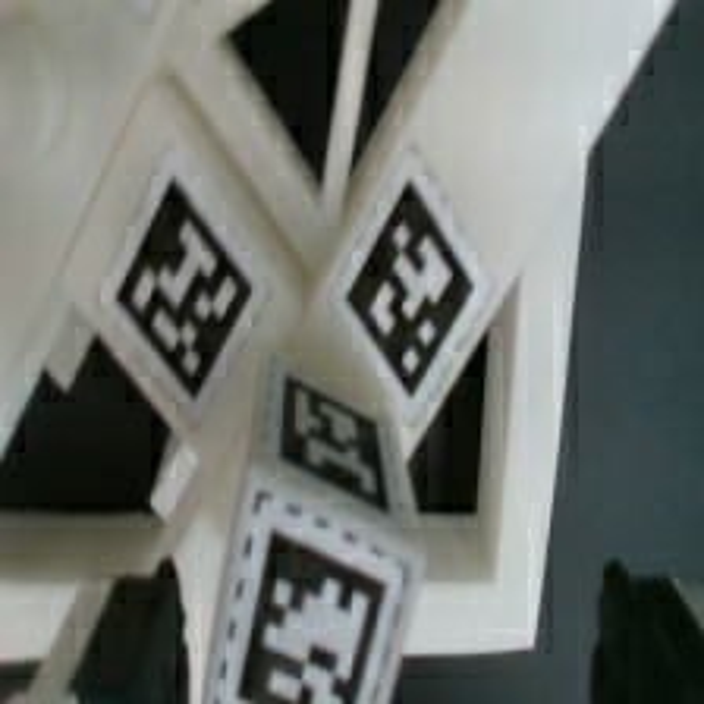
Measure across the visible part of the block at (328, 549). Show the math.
Actual size ≈ 2.9 cm
Edge pixels: (238, 531), (419, 569)
Apparent size = √((419 − 238)² + (569 − 531)²) = 185 px
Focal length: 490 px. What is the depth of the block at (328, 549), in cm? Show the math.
Distance = focal length × actual size ÷ apparent size = 490 × 2.9 ÷ 185 = 7.7 cm
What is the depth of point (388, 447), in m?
0.095
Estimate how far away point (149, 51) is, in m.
0.091
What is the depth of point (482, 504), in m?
0.224
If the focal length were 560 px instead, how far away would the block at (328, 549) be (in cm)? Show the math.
Distance = focal length × actual size ÷ apparent size = 560 × 2.9 ÷ 185 = 8.8 cm
